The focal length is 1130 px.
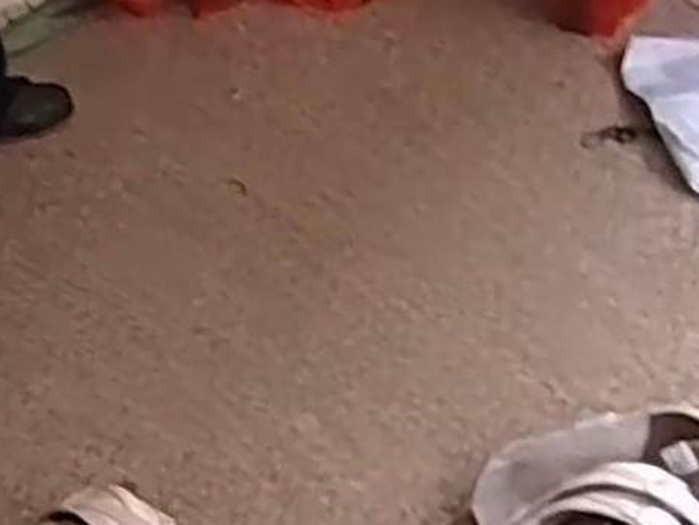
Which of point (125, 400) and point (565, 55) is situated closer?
point (125, 400)

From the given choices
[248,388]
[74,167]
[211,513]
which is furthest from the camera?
[74,167]

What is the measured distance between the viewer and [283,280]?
123.4 cm

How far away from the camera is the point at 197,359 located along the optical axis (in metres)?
1.143

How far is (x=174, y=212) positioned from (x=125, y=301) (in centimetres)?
15.8

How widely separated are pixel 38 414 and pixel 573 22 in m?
0.939

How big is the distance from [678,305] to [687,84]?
398mm

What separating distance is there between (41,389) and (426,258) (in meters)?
0.434

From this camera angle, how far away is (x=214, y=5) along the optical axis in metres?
1.683

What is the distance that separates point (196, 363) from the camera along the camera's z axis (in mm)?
1138

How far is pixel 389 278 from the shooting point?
123.2cm

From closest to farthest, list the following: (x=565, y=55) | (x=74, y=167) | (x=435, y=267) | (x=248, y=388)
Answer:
(x=248, y=388) < (x=435, y=267) < (x=74, y=167) < (x=565, y=55)

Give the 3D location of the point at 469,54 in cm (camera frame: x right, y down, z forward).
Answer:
(16.6, -28.9, 157.2)

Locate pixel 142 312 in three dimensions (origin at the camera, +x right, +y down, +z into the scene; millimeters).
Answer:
(-220, 53, 1196)

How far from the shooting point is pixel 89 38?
5.354 ft

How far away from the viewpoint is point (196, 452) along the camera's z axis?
105.9 cm

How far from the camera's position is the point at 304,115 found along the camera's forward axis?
1480 millimetres

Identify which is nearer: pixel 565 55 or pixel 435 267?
pixel 435 267

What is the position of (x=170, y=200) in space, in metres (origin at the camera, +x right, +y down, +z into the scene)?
(-0.215, -0.074, 1.347)

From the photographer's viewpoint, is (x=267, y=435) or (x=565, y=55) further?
(x=565, y=55)

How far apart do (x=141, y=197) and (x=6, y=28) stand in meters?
0.461

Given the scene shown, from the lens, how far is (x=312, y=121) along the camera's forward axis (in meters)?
1.468

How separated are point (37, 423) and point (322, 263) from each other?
0.356m
